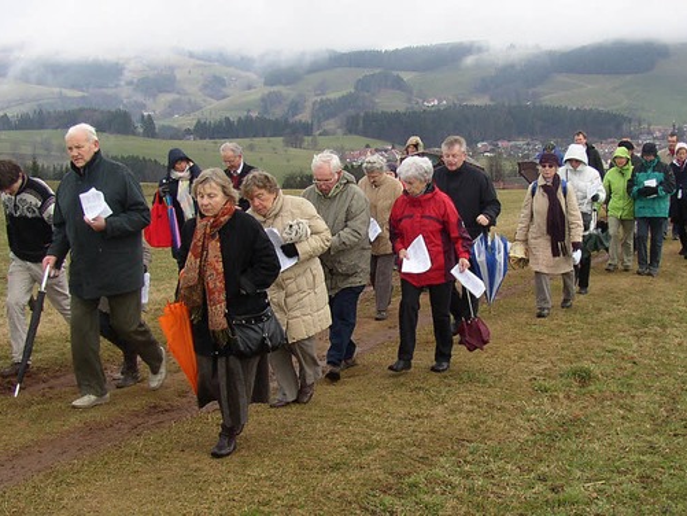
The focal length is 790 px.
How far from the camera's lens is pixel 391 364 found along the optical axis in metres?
8.48

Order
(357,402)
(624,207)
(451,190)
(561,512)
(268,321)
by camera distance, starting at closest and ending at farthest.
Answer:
(561,512)
(268,321)
(357,402)
(451,190)
(624,207)

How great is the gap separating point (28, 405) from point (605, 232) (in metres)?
9.28

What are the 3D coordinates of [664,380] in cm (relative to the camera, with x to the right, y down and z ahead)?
(310, 119, 761)

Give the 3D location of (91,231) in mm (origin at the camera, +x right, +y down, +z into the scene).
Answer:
(-2181, -231, 6830)

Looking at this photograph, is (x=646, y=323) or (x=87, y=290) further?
(x=646, y=323)

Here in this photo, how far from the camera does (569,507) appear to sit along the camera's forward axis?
4.97 meters

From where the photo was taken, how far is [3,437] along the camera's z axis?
6.60m

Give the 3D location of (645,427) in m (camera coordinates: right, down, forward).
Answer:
(2.45, 1.37, 6.38)

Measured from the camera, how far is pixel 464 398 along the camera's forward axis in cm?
711

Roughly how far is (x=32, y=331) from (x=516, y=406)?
14.7 ft

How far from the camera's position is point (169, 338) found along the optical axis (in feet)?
18.7

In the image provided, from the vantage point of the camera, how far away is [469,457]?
576 cm

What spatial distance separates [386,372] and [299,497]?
3115mm

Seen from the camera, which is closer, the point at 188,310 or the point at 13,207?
the point at 188,310

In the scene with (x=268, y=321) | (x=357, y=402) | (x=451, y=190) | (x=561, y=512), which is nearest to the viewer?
(x=561, y=512)

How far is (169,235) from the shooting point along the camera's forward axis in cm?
1012

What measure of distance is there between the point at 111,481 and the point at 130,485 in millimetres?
179

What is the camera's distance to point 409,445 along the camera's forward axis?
6.01 meters

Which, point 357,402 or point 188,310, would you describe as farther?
point 357,402

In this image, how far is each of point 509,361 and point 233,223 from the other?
13.0 feet

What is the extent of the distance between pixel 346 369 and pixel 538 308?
136 inches

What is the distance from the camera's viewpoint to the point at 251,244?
224 inches
